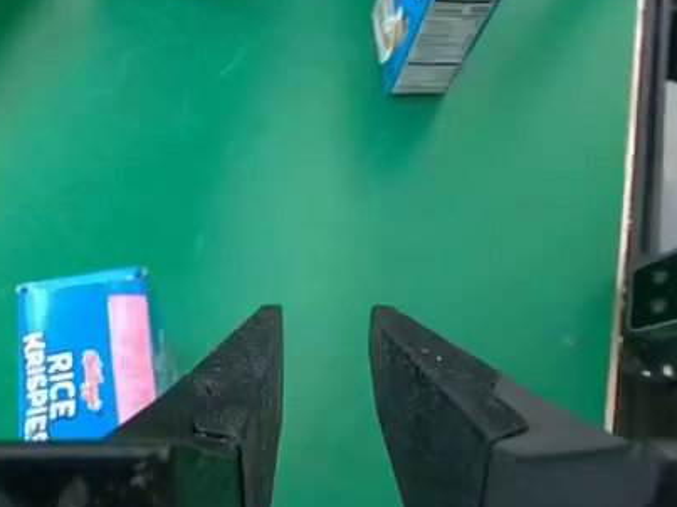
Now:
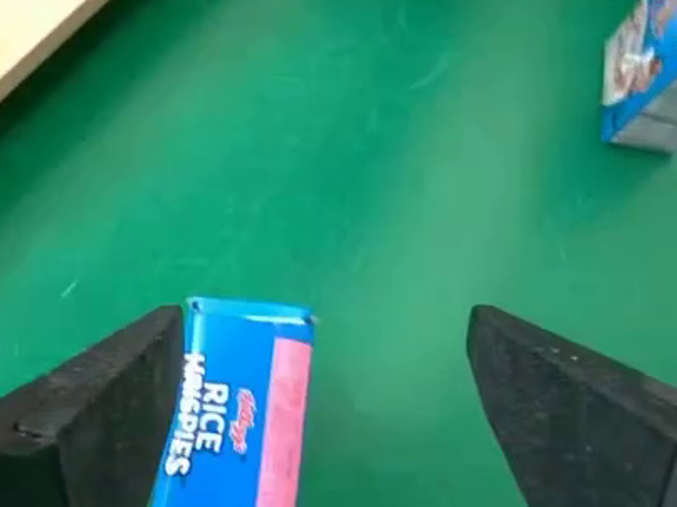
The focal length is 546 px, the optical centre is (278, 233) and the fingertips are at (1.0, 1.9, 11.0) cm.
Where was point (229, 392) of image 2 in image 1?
[73, 357]
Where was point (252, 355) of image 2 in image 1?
[88, 317]
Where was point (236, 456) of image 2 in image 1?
[92, 414]
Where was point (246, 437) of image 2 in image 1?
[98, 394]
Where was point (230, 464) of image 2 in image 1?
[88, 422]
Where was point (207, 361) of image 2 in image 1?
[45, 336]
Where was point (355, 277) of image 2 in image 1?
[201, 260]
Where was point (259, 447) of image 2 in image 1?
[113, 398]
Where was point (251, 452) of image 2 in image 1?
[106, 406]
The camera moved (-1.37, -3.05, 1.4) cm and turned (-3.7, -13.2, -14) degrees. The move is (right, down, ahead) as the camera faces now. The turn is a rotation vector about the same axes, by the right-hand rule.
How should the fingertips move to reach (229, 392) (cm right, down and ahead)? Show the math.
In image 1: (73, 357)
Lens distortion: small
Without the rotation = (73, 357) rotated by (3.7, 13.2, 14) degrees = (190, 280)
Shift in y = 280 - 392 = -112 px
Pixels from centre = 280 - 233 = 47 px
Depth = (focal length * move down - pixels from centre * move ahead) / shift = (546 * (-3.05) - 47 * 1.4) / (-112) = (-1665.3 - 65.8) / (-112) = -1731.1 / (-112) = 15.5 cm
Right of the camera = (x - centre x) * depth / focal length = (229 - 278) * 15.5 / 546 = -1.4 cm
Down from the camera = (y - centre y) * depth / focal length = (392 - 233) * 15.5 / 546 = 4.5 cm
Offset = (right, down, depth) - fingertips = (-1.4, 4.5, 15.5) - (1.0, 1.9, 11.0) = (-2.4, 2.6, 4.5) cm
If I closed now, would that point be between the fingertips? no
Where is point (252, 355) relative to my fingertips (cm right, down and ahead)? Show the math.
In image 1: (88, 317)
Lens distortion: small
Without the rotation = (88, 317) rotated by (3.7, 13.2, 14) degrees = (211, 247)
Shift in y = 247 - 355 = -108 px
Pixels from centre = 247 - 233 = 14 px
Depth = (focal length * move down - pixels from centre * move ahead) / shift = (546 * (-3.05) - 14 * 1.4) / (-108) = (-1665.3 - 19.6) / (-108) = -1684.9 / (-108) = 15.6 cm
Right of the camera = (x - centre x) * depth / focal length = (252 - 278) * 15.6 / 546 = -0.7 cm
Down from the camera = (y - centre y) * depth / focal length = (355 - 233) * 15.6 / 546 = 3.5 cm
Offset = (right, down, depth) - fingertips = (-0.7, 3.5, 15.6) - (1.0, 1.9, 11.0) = (-1.7, 1.6, 4.6) cm
If I closed now, would that point be between the fingertips? no
